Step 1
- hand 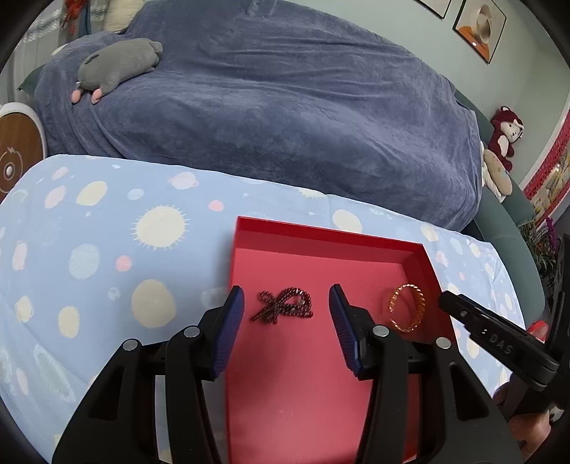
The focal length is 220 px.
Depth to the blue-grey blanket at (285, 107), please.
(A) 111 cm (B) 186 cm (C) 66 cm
(C)
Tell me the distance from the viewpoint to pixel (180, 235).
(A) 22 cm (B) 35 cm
(A)
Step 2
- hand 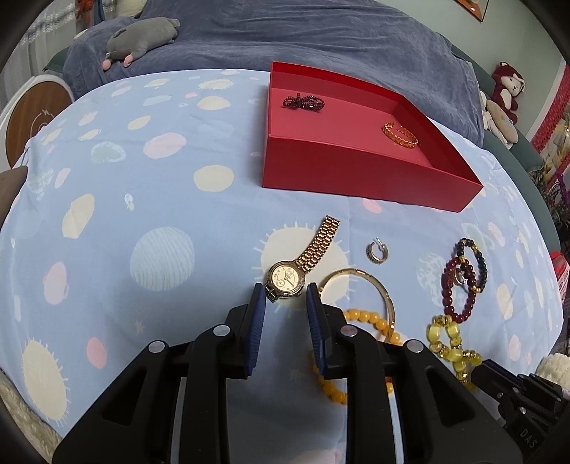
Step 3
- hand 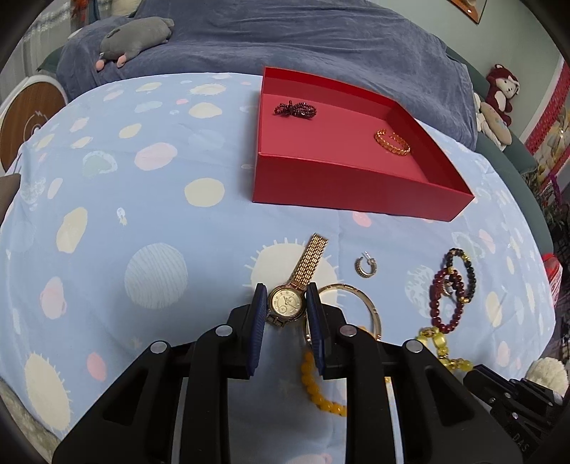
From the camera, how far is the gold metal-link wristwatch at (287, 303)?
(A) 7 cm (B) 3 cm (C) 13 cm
(C)
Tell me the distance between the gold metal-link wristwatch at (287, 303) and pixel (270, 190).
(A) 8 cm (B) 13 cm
(A)
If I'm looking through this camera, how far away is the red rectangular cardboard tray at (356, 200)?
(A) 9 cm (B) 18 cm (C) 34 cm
(B)
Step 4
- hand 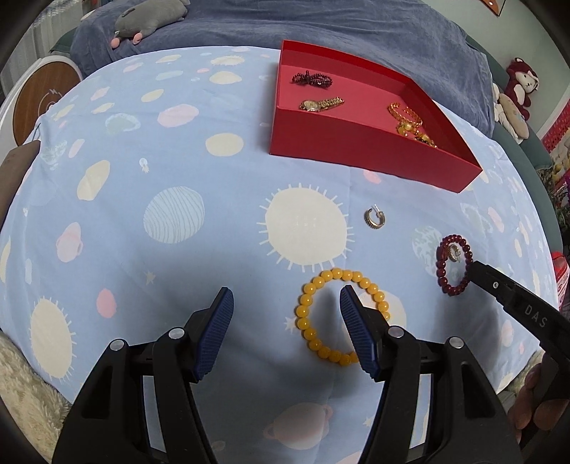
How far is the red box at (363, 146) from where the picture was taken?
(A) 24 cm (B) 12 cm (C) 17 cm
(C)
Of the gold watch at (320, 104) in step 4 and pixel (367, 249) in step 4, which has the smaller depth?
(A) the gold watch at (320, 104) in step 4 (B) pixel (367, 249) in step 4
(B)
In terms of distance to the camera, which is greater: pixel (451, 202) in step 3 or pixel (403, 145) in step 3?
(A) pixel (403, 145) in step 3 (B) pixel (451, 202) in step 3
(A)
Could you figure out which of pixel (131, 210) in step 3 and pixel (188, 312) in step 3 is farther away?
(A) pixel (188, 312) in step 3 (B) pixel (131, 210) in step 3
(B)
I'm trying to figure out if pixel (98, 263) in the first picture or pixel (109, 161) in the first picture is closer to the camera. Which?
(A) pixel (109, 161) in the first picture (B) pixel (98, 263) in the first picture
(B)
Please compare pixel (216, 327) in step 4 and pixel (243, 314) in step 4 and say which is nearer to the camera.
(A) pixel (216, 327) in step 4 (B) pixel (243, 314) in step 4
(A)
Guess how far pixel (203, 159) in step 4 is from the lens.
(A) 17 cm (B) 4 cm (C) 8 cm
(A)
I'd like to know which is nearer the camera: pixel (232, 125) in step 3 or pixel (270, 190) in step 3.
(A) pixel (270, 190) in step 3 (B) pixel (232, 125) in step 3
(A)
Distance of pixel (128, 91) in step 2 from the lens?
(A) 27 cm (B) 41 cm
(A)
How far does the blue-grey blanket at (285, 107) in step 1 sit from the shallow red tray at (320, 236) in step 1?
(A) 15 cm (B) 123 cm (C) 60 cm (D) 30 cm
(C)
